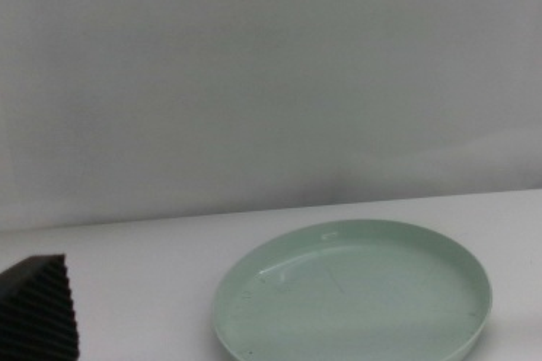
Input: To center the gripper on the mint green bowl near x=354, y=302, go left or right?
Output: right
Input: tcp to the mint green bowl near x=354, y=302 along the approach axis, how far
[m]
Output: 0.28
